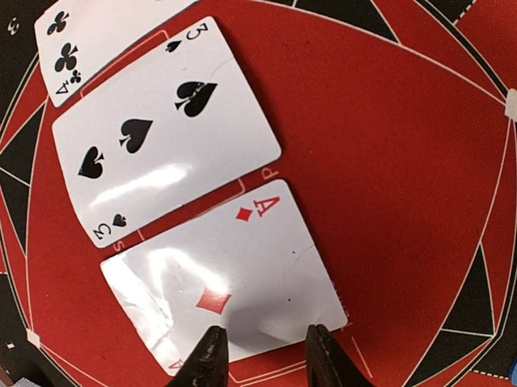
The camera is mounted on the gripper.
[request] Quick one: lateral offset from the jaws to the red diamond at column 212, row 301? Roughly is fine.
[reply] 2 centimetres to the left, approximately.
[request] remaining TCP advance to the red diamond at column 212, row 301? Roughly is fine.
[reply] 1 centimetre more.
